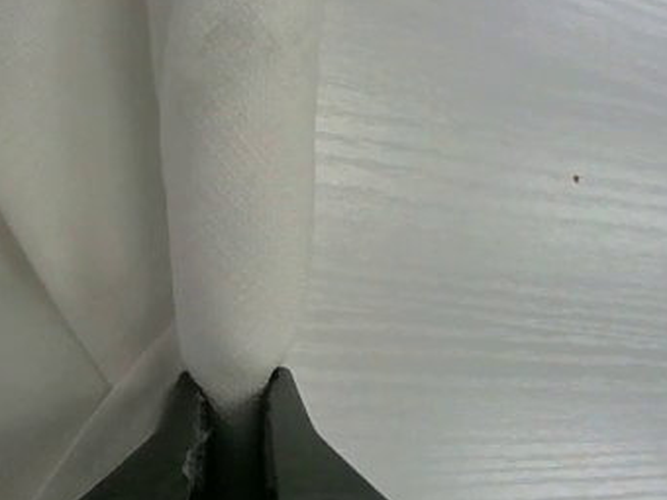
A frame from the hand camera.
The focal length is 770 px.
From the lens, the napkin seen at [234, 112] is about 14.0 cm away.
